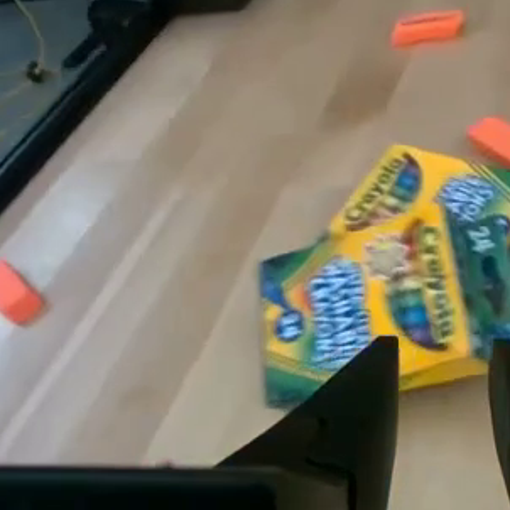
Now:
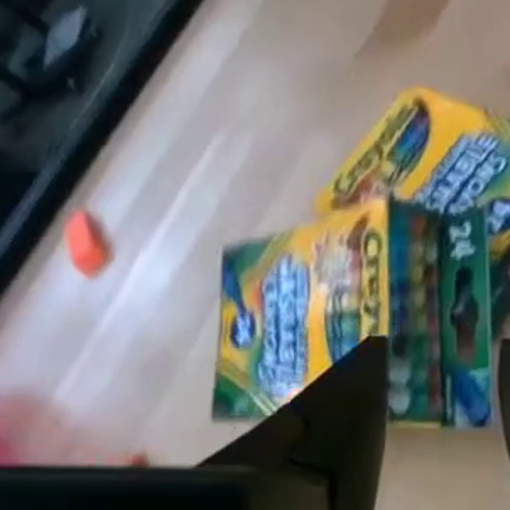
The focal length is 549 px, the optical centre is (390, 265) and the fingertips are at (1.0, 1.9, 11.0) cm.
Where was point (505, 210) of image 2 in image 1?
[501, 221]
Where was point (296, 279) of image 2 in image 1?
[347, 275]
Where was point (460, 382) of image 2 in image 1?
[501, 333]
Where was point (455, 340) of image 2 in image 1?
[489, 306]
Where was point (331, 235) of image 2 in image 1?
[381, 237]
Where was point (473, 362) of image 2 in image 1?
[507, 318]
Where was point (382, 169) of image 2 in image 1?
[386, 202]
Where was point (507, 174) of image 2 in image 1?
[496, 200]
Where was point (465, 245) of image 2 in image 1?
[486, 241]
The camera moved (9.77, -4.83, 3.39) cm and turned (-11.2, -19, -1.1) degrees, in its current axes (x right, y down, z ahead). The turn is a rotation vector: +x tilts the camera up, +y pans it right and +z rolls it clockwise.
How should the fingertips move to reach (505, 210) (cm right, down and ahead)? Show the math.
In image 1: (501, 221)
Lens distortion: small
Corrected for the turn = (501, 221) rotated by (11.2, 19, 1.1) degrees = (724, 99)
Parallax in x = 724 − 505 = 219 px
Pixels from centre = 724 − 390 = 334 px
Depth = (focal length × move right − pixels from centre × move ahead) / parallax = (549 × 9.77 − 334 × 3.39) / 219 = (5363.73 − 1132.26) / 219 = 4231.47 / 219 = 19.3 cm
Right of the camera = (x − centre x) × depth / focal length = (505 − 390) × 19.3 / 549 = 4.0 cm
Down from the camera = (y − centre y) × depth / focal length = (210 − 265) × 19.3 / 549 = -1.9 cm
From the fingertips = (right, down, depth) − fingertips = (4.0, -1.9, 19.3) − (1.0, 1.9, 11.0) = (3.0, -3.8, 8.3) cm
Between the fingers? no
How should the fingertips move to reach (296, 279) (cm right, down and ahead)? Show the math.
In image 1: (347, 275)
Lens distortion: small
Corrected for the turn = (347, 275) rotated by (11.2, 19, 1.1) degrees = (534, 165)
Parallax in x = 534 − 296 = 238 px
Pixels from centre = 534 − 390 = 144 px
Depth = (focal length × move right − pixels from centre × move ahead) / parallax = (549 × 9.77 − 144 × 3.39) / 238 = (5363.73 − 488.16) / 238 = 4875.57 / 238 = 20.5 cm
Right of the camera = (x − centre x) × depth / focal length = (296 − 390) × 20.5 / 549 = -3.5 cm
Down from the camera = (y − centre y) × depth / focal length = (279 − 265) × 20.5 / 549 = 0.5 cm
From the fingertips = (right, down, depth) − fingertips = (-3.5, 0.5, 20.5) − (1.0, 1.9, 11.0) = (-4.5, -1.4, 9.5) cm
Between the fingers? no
